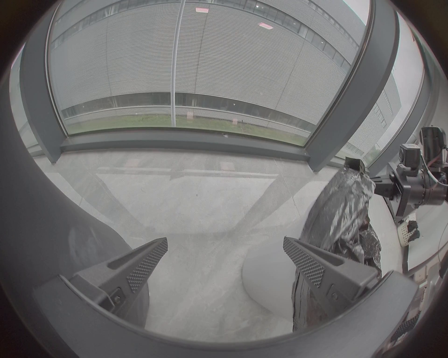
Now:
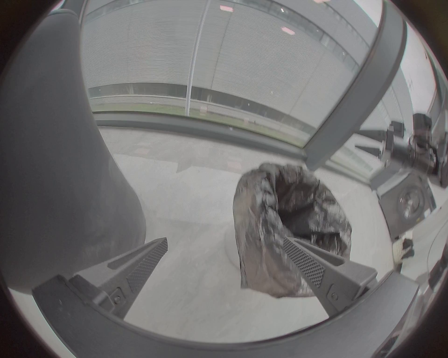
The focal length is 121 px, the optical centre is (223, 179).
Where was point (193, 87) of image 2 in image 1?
[177, 94]
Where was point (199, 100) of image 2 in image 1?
[184, 105]
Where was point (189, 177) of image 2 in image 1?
[185, 202]
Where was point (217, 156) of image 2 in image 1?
[214, 171]
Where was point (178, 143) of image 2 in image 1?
[167, 160]
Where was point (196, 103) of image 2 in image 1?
[181, 108]
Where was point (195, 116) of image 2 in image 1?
[184, 126]
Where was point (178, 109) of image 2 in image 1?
[164, 118]
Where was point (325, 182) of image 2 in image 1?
[331, 180]
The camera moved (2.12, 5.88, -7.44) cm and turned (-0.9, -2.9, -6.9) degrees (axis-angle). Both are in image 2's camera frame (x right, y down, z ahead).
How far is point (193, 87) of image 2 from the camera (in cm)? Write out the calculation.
Match in image 1: (177, 94)
Lens distortion: too large to triangulate
Depth by eye ≈ 44.5 cm
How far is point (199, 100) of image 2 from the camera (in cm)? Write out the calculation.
Match in image 1: (184, 105)
Lens distortion: too large to triangulate
Depth by eye ≈ 49.1 cm
